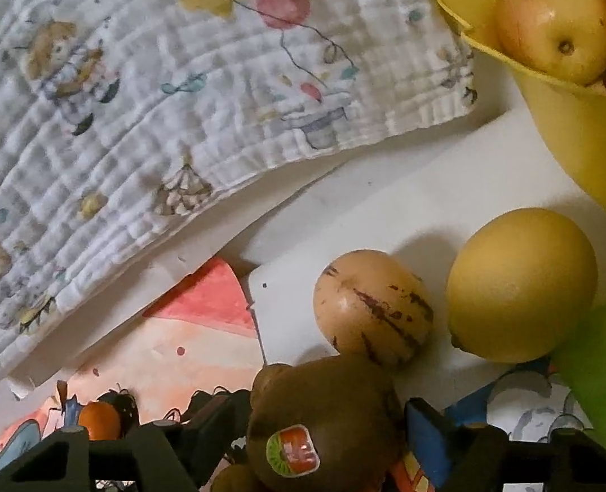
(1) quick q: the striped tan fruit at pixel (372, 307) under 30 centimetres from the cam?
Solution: yes
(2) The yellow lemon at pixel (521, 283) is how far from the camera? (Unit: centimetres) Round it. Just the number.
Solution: 13
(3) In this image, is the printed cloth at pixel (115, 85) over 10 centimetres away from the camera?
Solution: yes
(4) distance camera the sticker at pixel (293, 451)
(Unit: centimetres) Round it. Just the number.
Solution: 13
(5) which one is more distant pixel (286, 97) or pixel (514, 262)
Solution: pixel (286, 97)
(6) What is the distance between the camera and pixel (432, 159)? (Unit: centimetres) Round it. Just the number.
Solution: 25
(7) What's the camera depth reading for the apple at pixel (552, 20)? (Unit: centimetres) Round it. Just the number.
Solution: 12
